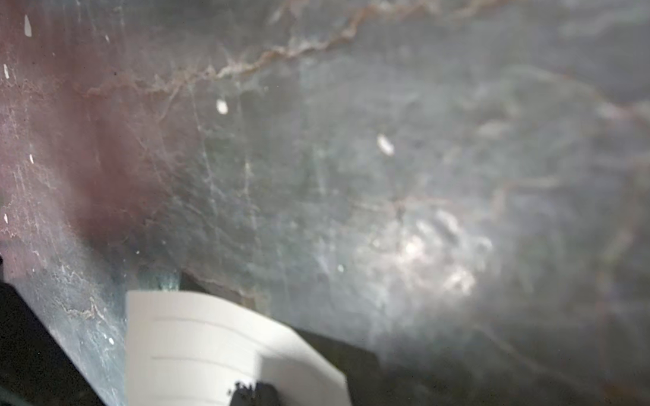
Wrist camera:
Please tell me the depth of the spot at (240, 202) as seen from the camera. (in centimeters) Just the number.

8.8

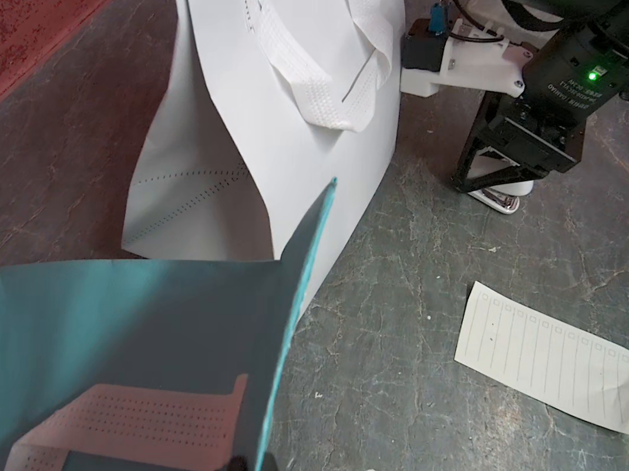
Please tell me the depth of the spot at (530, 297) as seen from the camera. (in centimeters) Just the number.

37.3

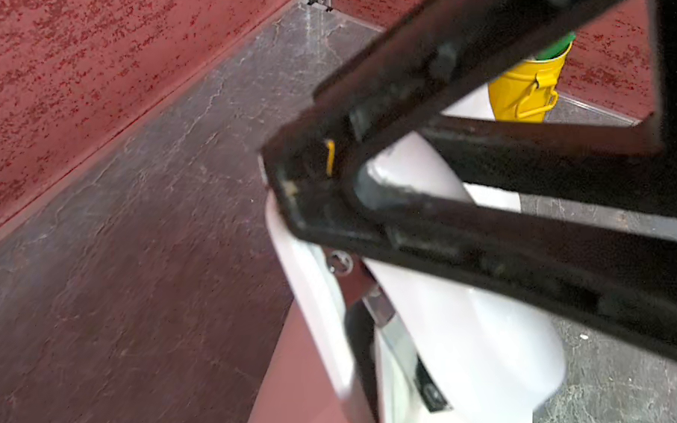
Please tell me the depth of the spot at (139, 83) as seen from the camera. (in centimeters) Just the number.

52.0

